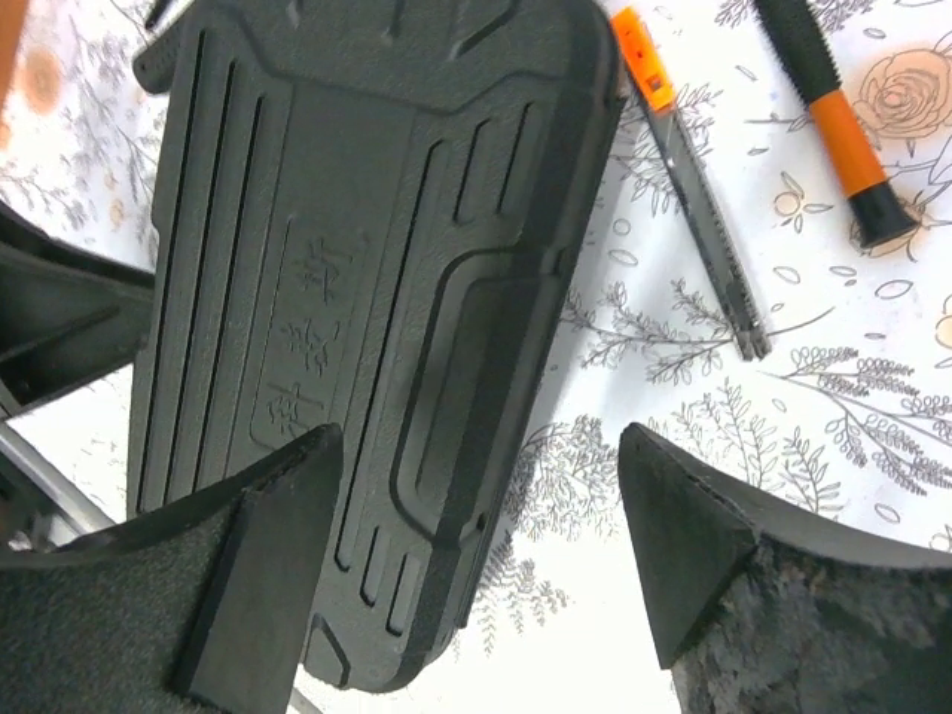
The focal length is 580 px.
how much to nudge the hand left or right for the black tool case at x=381, y=167
(Unit: m) Answer in a sentence.
The left/right displacement of the black tool case at x=381, y=167 relative to the tool tip is 0.029 m to the left.
How far does the hand need to go straight ahead to be even with the black tool case at x=381, y=167? (Unit: m) Answer in a sentence.
The axial distance from the jaws to the black tool case at x=381, y=167 is 0.072 m.
What lateral correction lines the TCP up with the black-and-orange handle at x=805, y=48? (Unit: m) Answer in a sentence.
To line the gripper up with the black-and-orange handle at x=805, y=48, it needs to move 0.100 m to the right.
how far forward must the claw go to be level with the black-and-orange handle at x=805, y=48
(Unit: m) Answer in a sentence.
Looking down the gripper's axis, the fingertips are behind the black-and-orange handle at x=805, y=48 by 0.107 m.
